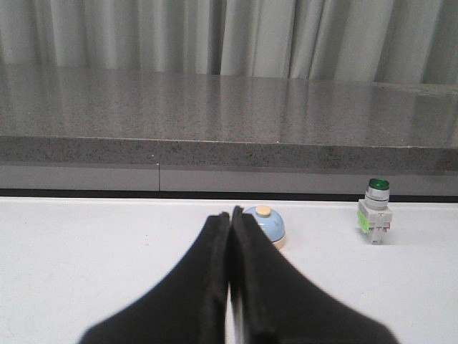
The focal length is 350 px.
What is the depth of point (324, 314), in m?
0.064
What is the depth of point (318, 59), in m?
1.128
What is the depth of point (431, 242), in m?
0.468
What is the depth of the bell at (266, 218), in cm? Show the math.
Physical span ~ 5.3 cm
Opposite edges: (256, 206), (284, 238)
Apparent span = sqrt((284 - 256)**2 + (238 - 206)**2) = 43 px
Depth = focal length * physical span / apparent span = 350 * 5.3 / 43 = 43.1 cm
